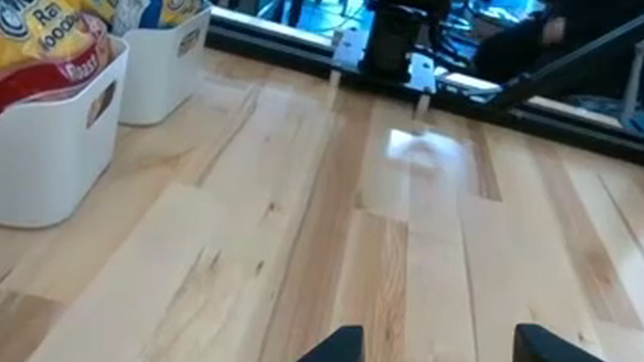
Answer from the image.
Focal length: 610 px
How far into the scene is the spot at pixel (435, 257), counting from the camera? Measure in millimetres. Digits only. 455
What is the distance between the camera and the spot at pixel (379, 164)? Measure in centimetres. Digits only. 58.3
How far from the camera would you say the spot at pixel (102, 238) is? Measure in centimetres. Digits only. 39.0
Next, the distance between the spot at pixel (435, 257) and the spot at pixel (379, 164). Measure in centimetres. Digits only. 15.1
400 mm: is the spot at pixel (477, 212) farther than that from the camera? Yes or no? yes
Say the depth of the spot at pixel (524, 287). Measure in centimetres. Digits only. 44.1
